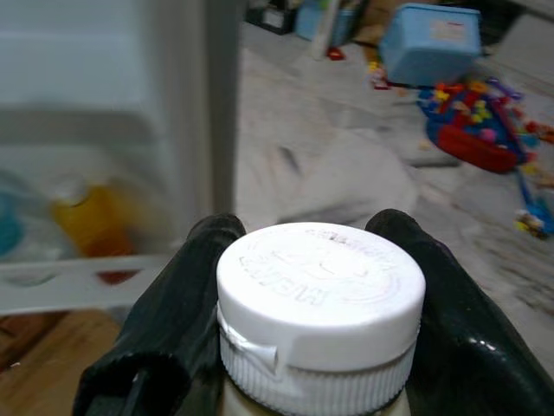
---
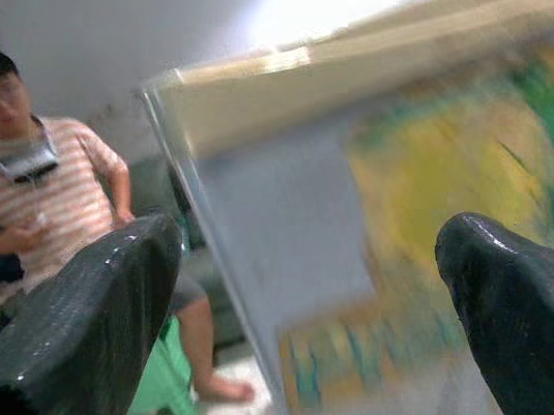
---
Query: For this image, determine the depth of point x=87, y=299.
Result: 6.3cm.
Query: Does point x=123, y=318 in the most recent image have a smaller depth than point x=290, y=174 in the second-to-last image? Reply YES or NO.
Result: YES.
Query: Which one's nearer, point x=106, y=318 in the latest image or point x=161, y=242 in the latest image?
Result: Point x=106, y=318 in the latest image.
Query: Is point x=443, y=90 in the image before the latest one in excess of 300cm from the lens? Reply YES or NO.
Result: NO.
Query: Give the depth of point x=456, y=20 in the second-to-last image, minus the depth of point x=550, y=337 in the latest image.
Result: 109.6cm.
